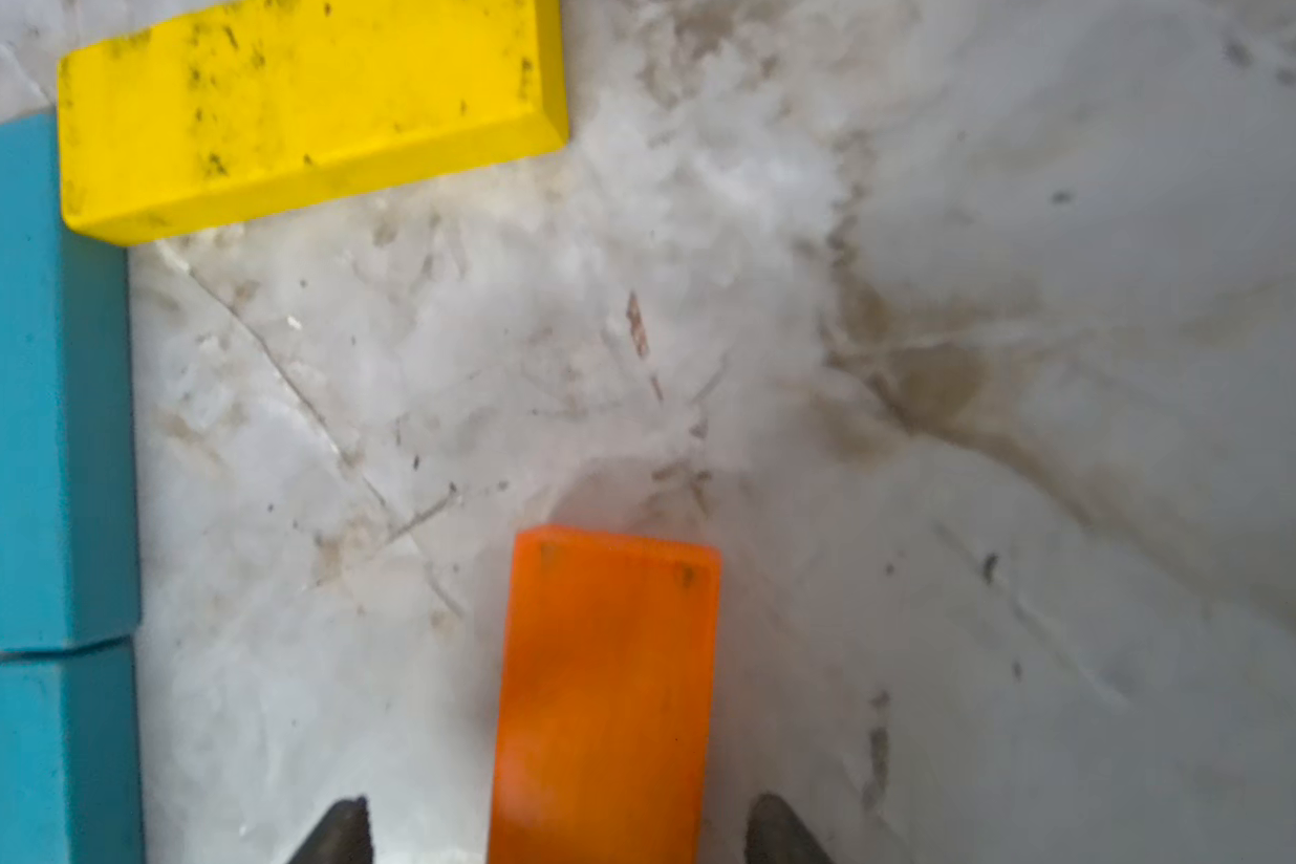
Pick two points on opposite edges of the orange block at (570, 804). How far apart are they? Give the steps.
Actual size ~ 2.8 cm
Endpoints: (493, 797), (698, 816)
Size in the image = sqrt((698 - 493)**2 + (816 - 797)**2) = 206 px
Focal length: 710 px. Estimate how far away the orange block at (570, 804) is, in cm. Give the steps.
Depth = focal length * actual size / size in the image = 710 * 2.8 / 206 = 9.7 cm
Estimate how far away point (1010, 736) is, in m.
0.094
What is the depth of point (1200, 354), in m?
0.089
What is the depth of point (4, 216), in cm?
12.6
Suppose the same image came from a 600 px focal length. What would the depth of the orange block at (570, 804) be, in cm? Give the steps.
Depth = focal length * actual size / size in the image = 600 * 2.8 / 206 = 8.2 cm
